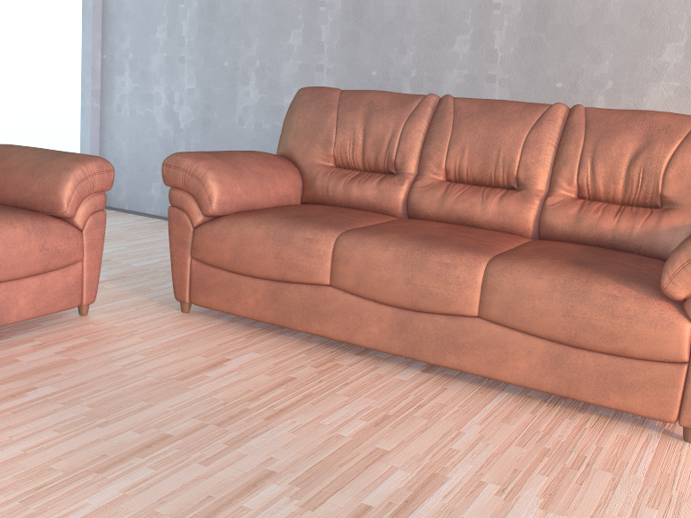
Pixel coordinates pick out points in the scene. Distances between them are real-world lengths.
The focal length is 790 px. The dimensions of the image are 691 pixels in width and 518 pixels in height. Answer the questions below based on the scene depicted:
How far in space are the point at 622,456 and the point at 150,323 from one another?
177 cm

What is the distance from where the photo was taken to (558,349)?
8.22 feet

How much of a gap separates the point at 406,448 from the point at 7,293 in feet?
4.89

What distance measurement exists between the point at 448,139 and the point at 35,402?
1.95m

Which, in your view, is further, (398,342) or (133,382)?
(398,342)

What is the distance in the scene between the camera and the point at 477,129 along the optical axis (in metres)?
3.28

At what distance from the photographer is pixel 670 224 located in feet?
9.50

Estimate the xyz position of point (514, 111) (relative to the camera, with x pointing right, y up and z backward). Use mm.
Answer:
(689, 599, -3271)

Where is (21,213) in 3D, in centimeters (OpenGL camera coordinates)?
(-115, 16, -277)

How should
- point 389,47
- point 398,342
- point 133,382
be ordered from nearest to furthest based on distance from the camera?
1. point 133,382
2. point 398,342
3. point 389,47

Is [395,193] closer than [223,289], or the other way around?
[223,289]

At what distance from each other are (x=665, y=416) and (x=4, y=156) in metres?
2.54

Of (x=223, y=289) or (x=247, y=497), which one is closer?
(x=247, y=497)

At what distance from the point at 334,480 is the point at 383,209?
1.64 meters

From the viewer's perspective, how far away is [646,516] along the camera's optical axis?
190 cm

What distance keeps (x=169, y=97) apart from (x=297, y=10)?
1116 mm

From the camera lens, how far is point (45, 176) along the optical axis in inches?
114

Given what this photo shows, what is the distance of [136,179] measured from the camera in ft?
18.1

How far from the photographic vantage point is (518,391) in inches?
105

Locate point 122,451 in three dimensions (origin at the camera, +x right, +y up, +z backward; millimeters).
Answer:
(-563, -487, -1968)

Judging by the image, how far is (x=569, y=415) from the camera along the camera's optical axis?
2503 mm

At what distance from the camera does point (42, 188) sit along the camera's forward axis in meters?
2.89

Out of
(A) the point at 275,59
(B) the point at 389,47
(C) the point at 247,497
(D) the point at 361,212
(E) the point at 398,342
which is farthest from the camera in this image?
(A) the point at 275,59
